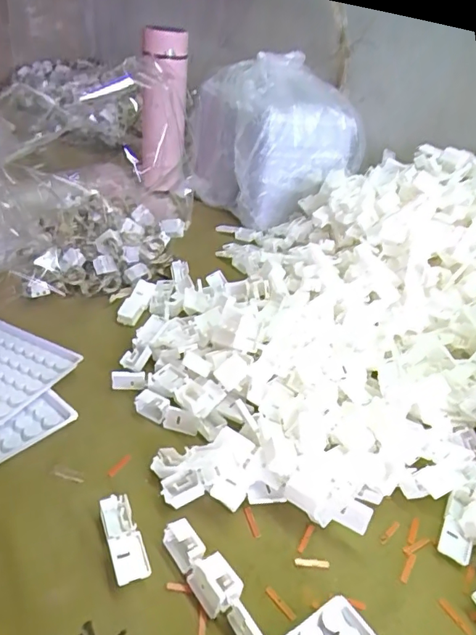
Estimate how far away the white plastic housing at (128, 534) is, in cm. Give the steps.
Endpoints: (113, 494), (135, 581)
True size ≈ 5.5 cm
Apparent size = √((135 - 113)² + (581 - 494)²) = 90 px
Focal length ≈ 500 px
Depth = focal length · true size / apparent size = 500 · 5.5 / 90 = 30.6 cm
